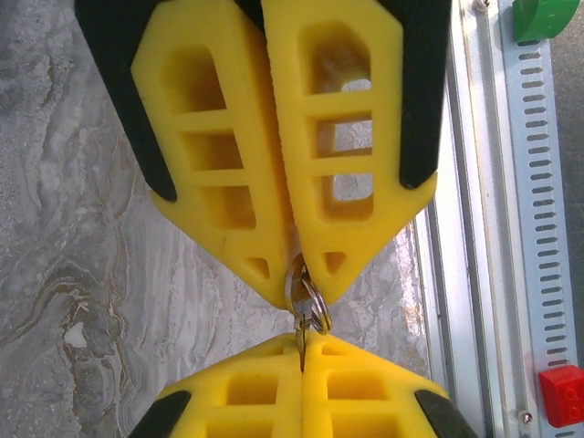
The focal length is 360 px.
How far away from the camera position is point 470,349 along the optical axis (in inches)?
12.10

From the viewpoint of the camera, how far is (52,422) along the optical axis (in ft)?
0.986

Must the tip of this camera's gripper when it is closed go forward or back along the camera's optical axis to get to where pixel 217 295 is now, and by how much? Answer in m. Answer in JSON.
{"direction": "forward", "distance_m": 0.204}

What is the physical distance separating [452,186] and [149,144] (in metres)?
0.279

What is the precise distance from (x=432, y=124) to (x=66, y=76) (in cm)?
31.9

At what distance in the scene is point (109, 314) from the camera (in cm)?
29.5

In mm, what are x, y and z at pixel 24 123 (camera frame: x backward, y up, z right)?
(-282, 76, -217)

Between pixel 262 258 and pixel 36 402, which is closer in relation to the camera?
pixel 262 258

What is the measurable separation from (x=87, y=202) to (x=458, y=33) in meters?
0.330

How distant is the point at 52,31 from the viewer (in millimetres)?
277

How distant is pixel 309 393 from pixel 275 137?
47 millimetres

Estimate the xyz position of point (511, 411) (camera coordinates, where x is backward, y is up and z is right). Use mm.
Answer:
(-313, -170, 190)

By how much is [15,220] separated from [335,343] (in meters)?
0.314

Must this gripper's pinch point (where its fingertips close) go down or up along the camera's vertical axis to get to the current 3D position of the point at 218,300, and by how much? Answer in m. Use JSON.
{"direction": "down", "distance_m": 0.032}

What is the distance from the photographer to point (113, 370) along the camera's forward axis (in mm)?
299

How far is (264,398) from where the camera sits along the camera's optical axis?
0.072 m

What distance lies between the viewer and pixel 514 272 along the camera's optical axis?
30.3cm

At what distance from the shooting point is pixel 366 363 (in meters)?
0.073

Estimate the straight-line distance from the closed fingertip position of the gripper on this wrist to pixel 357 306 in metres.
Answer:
0.218

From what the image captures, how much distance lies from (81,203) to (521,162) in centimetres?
36.4

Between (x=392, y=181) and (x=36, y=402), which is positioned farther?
(x=36, y=402)

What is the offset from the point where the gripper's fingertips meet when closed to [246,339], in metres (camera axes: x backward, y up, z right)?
(-0.208, -0.066, -0.043)

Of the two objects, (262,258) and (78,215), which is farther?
(78,215)

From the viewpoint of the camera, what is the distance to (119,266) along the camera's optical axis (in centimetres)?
29.3

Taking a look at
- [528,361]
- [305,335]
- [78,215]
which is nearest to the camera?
[305,335]

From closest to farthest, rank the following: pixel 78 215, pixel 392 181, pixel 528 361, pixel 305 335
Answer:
pixel 392 181, pixel 305 335, pixel 78 215, pixel 528 361

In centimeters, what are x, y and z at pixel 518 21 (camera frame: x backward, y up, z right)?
(-27.8, 15.6, 17.5)
